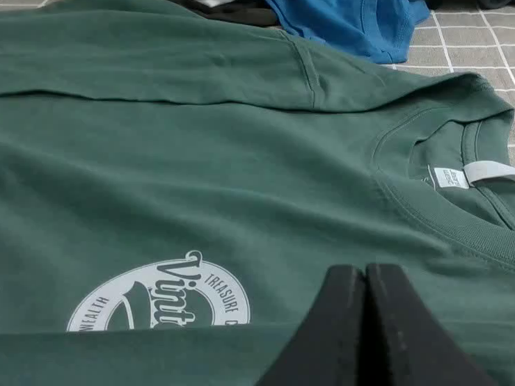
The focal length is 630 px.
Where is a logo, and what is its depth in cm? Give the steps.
Position in the image: (178, 293)
Edges: (90, 293), (242, 286)
Apparent size = sqrt((242 - 90)^2 + (293 - 286)^2) = 152 px
Real size: about 7.4 cm
Distance from the camera = focal length * real size / apparent size = 630 * 7.4 / 152 = 30.7 cm
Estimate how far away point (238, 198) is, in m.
0.371
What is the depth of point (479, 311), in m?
0.312
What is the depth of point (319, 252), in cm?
34.3
